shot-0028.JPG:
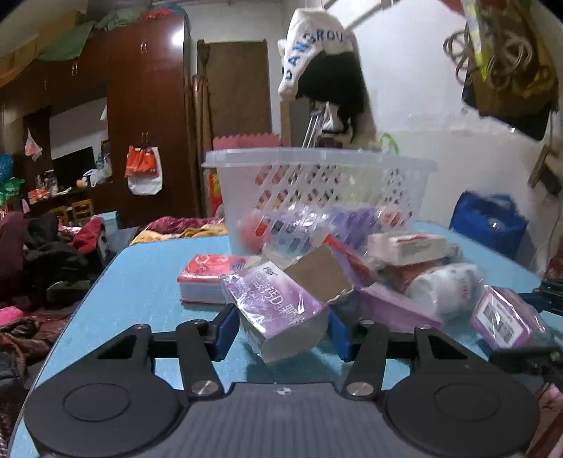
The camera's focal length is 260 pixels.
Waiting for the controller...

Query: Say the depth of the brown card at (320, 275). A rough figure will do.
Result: ~7 inches
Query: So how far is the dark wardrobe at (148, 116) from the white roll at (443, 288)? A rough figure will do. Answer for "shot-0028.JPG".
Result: ~98 inches
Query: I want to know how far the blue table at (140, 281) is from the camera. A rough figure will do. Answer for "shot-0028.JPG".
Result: ~10 inches
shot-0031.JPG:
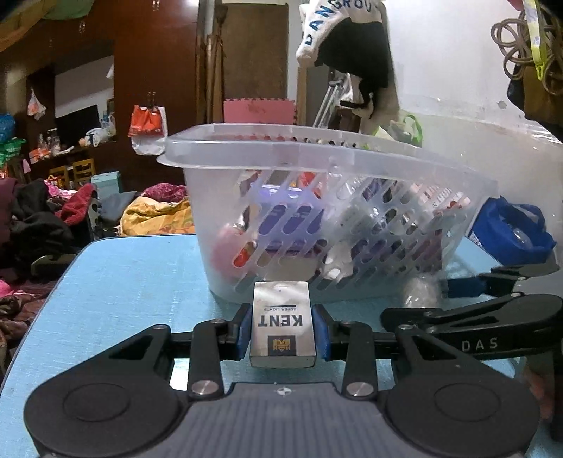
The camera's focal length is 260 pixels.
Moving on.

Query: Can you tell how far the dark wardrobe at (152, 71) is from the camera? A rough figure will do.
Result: ~64 inches
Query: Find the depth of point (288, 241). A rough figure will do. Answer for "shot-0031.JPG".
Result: ~7 inches
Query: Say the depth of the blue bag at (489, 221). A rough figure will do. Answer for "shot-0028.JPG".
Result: ~23 inches
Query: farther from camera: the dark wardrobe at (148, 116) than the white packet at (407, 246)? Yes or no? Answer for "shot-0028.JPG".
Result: Yes
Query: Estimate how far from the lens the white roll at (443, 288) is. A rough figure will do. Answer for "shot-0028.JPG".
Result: ~7 inches
